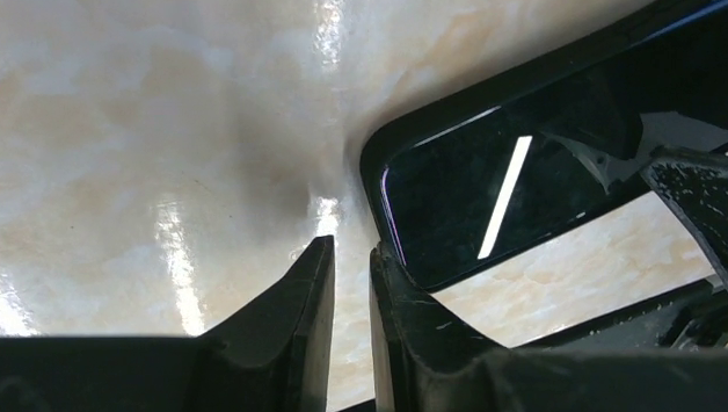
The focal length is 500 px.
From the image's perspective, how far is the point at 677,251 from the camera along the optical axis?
28.3 centimetres

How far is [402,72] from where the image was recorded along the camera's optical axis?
134 mm

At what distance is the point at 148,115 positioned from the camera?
113mm

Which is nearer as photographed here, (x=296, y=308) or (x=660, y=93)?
(x=296, y=308)

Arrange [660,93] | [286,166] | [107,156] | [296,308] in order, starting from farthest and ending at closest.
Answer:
[660,93], [286,166], [107,156], [296,308]

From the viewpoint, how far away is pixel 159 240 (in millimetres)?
136

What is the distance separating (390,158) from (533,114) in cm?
4.5

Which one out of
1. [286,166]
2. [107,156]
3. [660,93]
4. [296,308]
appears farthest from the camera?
[660,93]

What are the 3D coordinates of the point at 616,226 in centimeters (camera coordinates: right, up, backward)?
(11.7, -1.0, -23.6)

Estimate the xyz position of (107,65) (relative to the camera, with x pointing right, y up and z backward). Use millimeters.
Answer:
(-54, 29, -102)

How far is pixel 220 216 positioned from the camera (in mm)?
140

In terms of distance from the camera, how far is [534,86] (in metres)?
0.140

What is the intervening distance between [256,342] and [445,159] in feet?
0.285

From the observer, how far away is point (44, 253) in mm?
124

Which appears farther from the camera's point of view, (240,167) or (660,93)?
(660,93)

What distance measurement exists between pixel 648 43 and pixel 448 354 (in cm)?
12.2

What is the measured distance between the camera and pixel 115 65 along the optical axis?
0.337ft

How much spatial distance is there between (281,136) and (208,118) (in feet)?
0.065

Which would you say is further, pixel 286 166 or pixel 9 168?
pixel 286 166

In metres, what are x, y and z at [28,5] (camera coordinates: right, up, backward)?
(-0.063, 0.037, -0.089)

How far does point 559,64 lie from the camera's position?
0.141 meters

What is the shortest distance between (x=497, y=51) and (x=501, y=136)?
0.95 inches

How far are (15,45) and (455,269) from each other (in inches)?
5.71
